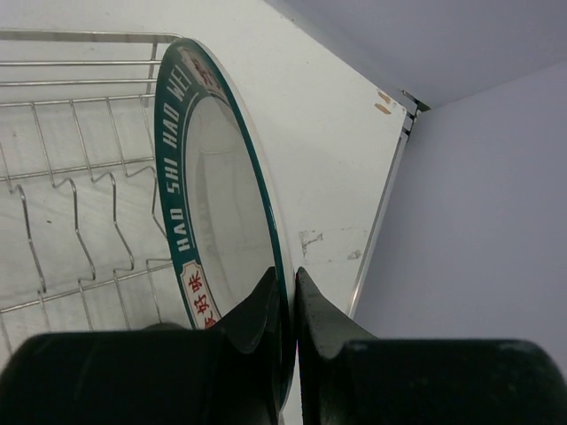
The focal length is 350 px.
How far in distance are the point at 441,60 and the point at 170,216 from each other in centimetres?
42.2

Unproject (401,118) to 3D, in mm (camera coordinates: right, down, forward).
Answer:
(171, -153, 533)

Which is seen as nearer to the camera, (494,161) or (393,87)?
(494,161)

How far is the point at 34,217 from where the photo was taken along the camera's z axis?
316 millimetres

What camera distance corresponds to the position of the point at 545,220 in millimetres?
363

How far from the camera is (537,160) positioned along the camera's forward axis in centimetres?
39.4

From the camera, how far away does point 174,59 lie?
0.595 feet

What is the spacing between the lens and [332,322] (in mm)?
80

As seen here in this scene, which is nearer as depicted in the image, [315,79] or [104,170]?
[104,170]

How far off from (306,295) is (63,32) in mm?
264

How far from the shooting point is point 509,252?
379 mm

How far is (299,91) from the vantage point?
0.450 metres

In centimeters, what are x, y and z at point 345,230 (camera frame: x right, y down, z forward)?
(7.5, 1.7, 47.8)

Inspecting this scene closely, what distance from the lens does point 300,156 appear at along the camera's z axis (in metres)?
0.448

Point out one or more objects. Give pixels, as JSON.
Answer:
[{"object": "silver wire dish rack", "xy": [71, 176]}]

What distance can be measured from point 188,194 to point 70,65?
18.5 centimetres

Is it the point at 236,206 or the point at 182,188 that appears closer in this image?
the point at 236,206

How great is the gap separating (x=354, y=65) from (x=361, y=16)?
0.221 feet
